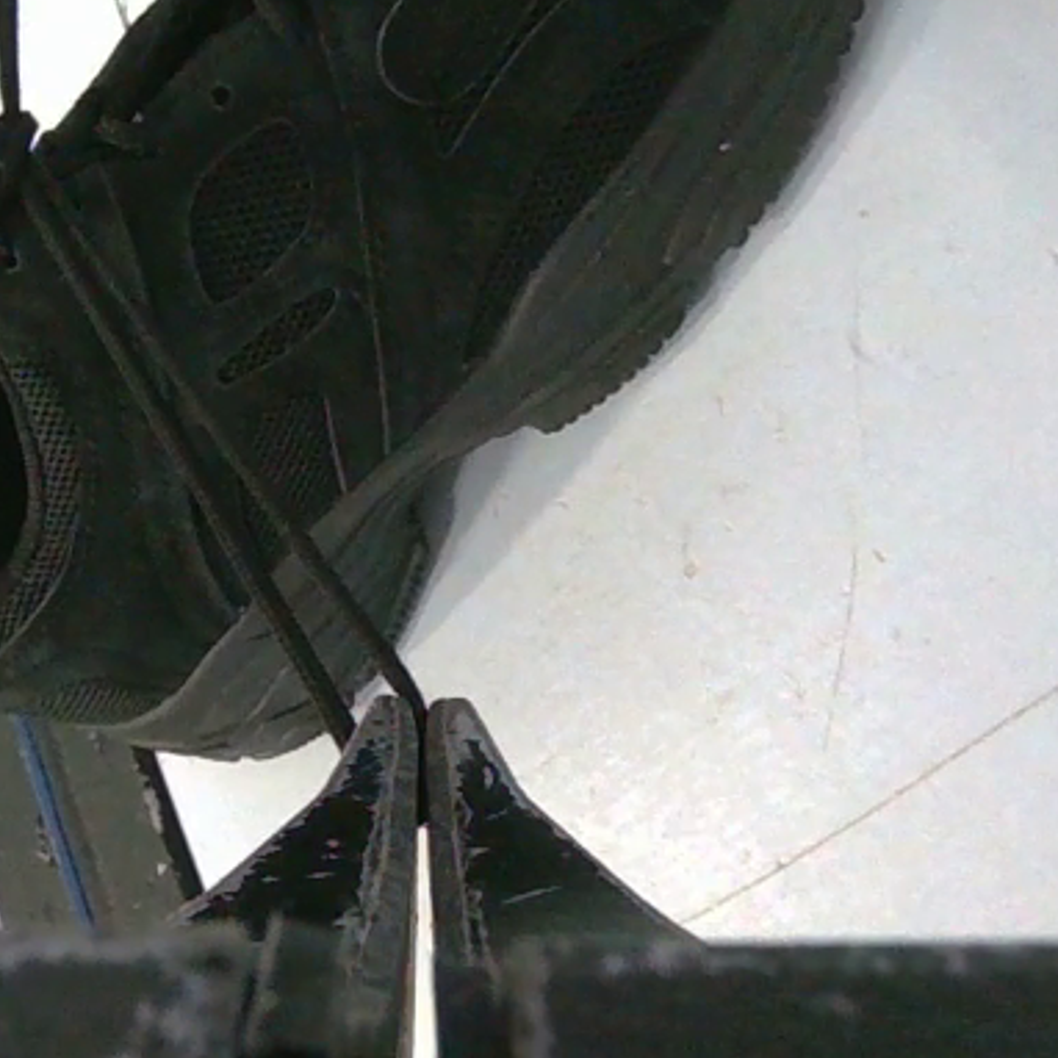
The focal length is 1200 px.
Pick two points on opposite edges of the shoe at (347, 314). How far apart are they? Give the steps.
True size ≈ 9.4 cm
Edge pixels: (92, 86), (486, 438)
Size in the image = sqrt((486 - 92)^2 + (438 - 86)^2) = 528 px
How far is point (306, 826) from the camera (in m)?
0.10
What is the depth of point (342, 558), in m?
0.24
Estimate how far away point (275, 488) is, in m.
0.22
